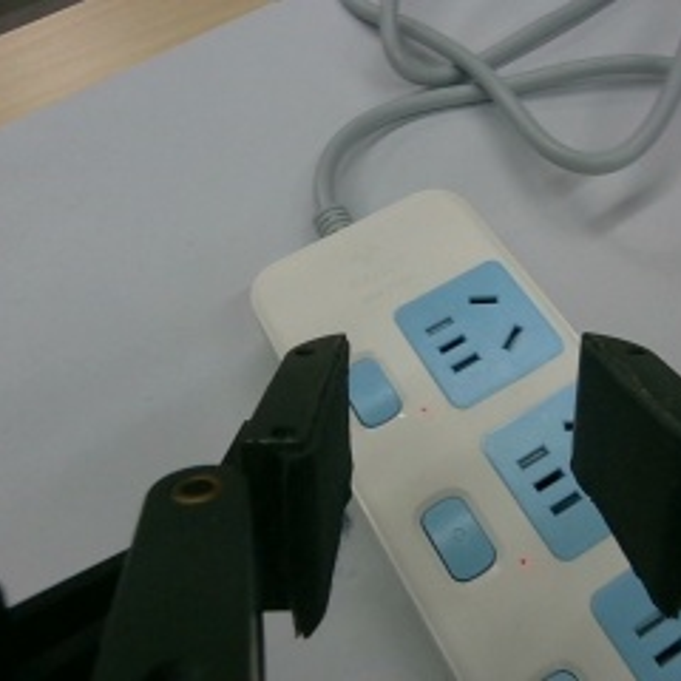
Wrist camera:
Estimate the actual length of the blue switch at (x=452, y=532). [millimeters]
18 mm

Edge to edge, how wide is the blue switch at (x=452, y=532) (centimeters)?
1.0 cm

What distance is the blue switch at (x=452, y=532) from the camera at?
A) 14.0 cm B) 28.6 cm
A

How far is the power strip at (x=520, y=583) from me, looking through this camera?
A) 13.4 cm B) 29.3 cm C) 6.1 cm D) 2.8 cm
A

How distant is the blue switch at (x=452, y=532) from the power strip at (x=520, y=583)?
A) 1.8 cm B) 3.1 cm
A

